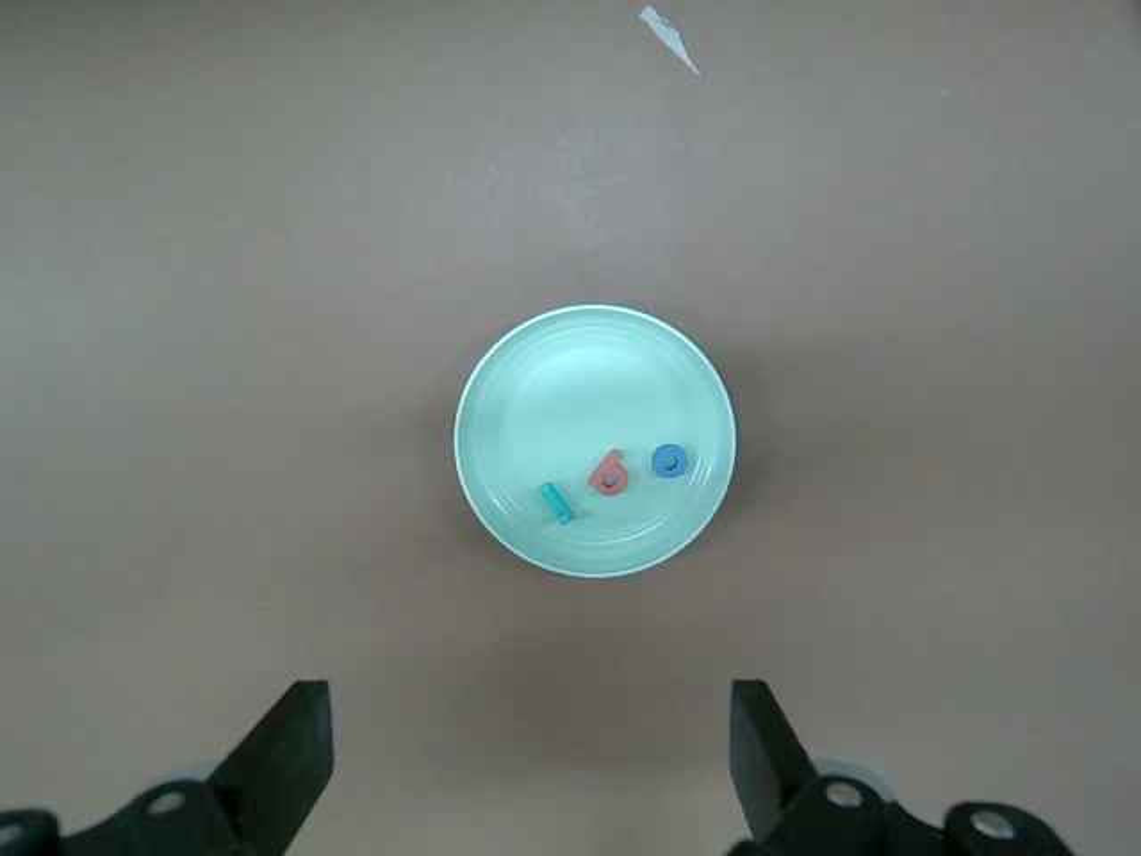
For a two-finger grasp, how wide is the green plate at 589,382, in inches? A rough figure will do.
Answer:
Approximately 8 in.
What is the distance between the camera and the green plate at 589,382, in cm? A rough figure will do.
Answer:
Approximately 50 cm.
